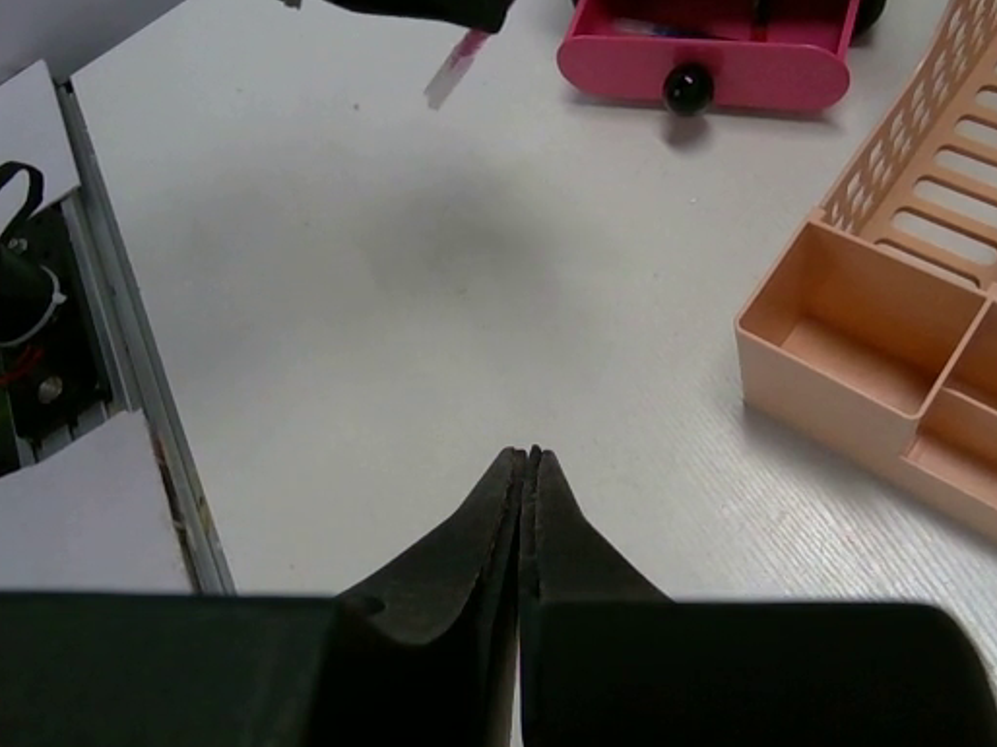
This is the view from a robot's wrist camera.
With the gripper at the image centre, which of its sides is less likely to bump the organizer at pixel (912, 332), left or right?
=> Left
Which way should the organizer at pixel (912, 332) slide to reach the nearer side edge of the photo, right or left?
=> Right
